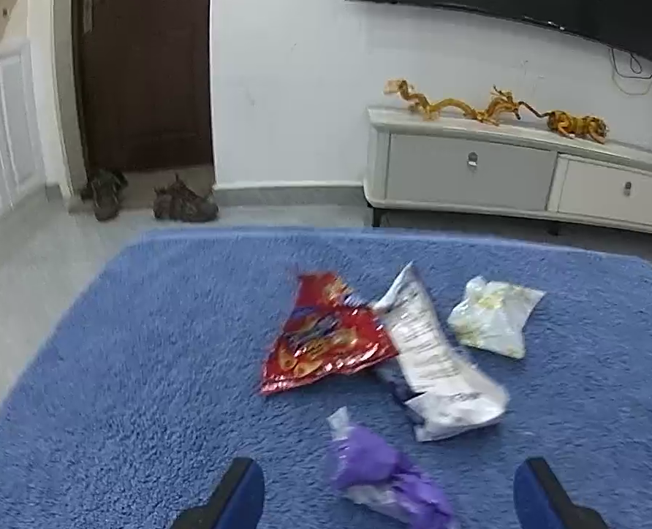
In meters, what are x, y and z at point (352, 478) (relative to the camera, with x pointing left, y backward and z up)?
(-0.010, -0.177, -0.091)

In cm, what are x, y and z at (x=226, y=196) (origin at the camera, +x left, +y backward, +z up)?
(40.7, -179.2, 28.5)

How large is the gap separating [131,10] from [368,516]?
2550 mm

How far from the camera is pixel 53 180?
2.174 m

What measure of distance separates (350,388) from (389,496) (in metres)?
0.095

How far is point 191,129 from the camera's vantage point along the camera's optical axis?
88.93 inches

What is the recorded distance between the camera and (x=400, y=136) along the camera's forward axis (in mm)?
1363

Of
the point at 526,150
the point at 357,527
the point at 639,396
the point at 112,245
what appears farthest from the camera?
the point at 112,245

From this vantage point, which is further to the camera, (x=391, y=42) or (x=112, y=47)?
(x=112, y=47)

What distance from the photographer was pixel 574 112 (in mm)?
1531

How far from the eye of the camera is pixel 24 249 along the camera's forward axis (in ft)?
5.477

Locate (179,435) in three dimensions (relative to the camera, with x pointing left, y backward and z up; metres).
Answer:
(0.086, -0.232, -0.093)

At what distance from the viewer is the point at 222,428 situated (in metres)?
0.237

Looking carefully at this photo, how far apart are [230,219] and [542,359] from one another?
5.035 ft

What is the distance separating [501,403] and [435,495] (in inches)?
2.84

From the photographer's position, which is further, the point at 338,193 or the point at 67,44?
the point at 67,44

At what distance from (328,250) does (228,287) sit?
0.104 metres

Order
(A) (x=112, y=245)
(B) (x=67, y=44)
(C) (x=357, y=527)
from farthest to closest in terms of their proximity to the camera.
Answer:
1. (B) (x=67, y=44)
2. (A) (x=112, y=245)
3. (C) (x=357, y=527)

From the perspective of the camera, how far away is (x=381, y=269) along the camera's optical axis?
1.290ft

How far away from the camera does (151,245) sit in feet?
1.439

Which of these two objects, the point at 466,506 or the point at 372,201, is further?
the point at 372,201

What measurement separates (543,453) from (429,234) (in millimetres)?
280

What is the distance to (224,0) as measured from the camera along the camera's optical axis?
143.1 cm
